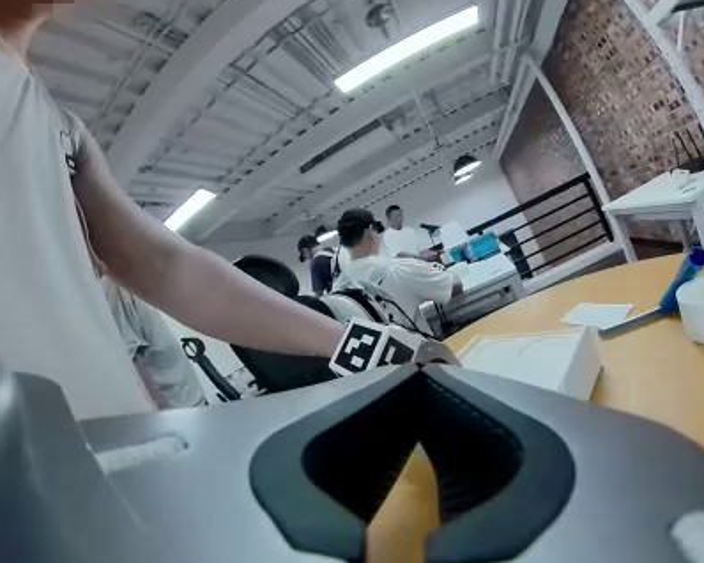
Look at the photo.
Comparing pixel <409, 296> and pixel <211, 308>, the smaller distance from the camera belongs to pixel <211, 308>.
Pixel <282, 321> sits 359mm from the camera.
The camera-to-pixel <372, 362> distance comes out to 289mm.
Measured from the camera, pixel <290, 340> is 363mm away.
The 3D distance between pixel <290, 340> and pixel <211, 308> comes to 106mm.
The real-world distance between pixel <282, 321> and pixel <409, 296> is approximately 1015mm.
